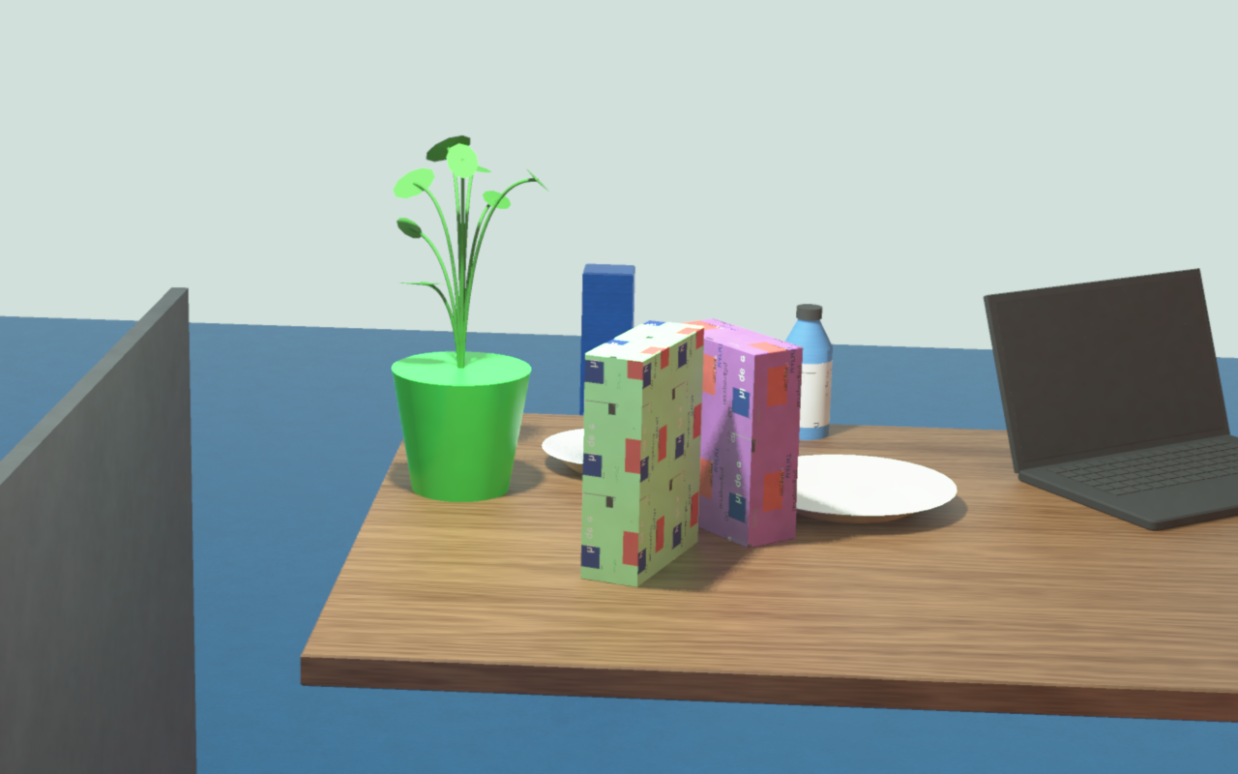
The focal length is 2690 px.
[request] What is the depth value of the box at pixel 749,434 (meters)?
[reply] approx. 2.67 meters
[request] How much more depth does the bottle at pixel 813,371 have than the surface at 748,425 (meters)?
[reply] approx. 0.41 meters
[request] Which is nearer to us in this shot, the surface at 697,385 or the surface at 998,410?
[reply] the surface at 697,385
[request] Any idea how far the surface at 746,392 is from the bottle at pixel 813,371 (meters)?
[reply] approx. 0.42 meters
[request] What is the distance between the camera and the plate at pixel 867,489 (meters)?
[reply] approx. 2.90 meters
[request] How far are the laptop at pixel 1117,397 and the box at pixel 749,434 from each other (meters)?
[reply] approx. 0.57 meters
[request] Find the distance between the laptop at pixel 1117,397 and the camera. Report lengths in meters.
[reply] approx. 3.04 meters
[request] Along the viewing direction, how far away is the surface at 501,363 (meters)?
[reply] approx. 2.87 meters
